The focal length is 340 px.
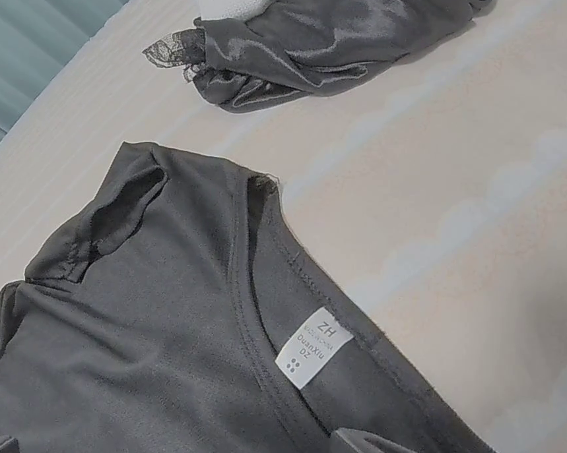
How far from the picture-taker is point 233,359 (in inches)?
6.03

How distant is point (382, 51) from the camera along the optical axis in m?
0.205

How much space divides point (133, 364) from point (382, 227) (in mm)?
150

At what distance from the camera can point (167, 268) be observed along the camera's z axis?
19.6 cm

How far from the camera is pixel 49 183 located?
40.6 cm

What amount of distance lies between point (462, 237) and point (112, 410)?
0.196m

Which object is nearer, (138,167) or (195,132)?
(138,167)

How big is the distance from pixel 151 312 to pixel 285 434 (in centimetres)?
10.5

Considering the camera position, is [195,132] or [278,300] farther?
[195,132]

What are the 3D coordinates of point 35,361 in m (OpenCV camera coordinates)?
(-0.191, 0.107, 0.208)

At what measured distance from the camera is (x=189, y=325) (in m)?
0.171

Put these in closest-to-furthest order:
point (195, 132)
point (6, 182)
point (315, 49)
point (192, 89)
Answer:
point (315, 49), point (195, 132), point (192, 89), point (6, 182)

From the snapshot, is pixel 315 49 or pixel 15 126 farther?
pixel 15 126

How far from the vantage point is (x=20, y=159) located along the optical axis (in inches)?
23.49

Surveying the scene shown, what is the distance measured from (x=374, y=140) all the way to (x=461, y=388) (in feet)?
0.417

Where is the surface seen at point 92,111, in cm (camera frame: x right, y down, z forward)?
(-28.2, -18.9, 46.5)

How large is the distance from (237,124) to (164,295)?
14.0cm

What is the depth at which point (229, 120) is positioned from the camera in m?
0.264

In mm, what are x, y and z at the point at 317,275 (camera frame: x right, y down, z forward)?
(16, 22, 161)

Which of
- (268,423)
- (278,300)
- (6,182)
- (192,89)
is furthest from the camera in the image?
(6,182)

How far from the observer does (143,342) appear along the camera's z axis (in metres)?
0.175

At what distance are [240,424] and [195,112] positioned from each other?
0.840 ft

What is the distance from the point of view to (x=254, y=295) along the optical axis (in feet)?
0.555
